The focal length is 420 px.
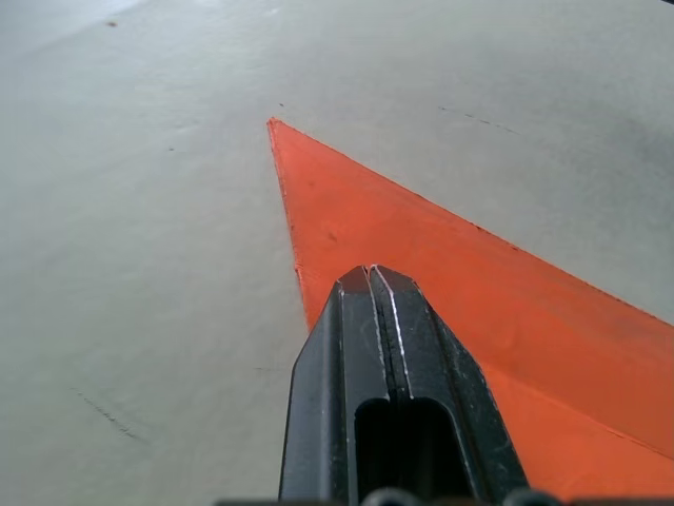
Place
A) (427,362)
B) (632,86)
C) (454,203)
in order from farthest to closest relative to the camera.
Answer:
(632,86) → (454,203) → (427,362)

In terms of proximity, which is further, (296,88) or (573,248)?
(296,88)

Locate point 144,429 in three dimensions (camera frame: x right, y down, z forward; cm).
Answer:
(-4.0, 3.6, 8.4)

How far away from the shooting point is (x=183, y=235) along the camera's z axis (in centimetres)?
11.4

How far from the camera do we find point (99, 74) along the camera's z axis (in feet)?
0.494

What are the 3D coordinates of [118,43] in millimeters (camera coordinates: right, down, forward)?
(-88, -83, 163)

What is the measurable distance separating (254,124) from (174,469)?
0.110 m

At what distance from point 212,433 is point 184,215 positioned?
0.199 feet

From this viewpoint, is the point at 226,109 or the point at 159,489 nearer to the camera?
the point at 159,489

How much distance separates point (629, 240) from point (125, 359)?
0.501 ft

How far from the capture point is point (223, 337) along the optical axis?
98 mm

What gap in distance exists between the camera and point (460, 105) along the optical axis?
0.560 ft

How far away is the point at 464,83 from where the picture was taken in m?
0.180

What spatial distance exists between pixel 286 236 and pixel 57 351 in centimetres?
6.2

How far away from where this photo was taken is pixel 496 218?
13.4cm

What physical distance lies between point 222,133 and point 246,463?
0.340 feet

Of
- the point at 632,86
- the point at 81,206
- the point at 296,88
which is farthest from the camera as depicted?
the point at 632,86

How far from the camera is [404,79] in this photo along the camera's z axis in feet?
0.577

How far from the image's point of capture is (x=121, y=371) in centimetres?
9.0

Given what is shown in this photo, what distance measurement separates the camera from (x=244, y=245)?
11.6cm

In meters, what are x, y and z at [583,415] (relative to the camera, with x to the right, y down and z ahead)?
(0.057, 0.038, 0.095)

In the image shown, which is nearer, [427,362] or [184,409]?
[427,362]

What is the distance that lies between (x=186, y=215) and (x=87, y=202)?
0.028 m
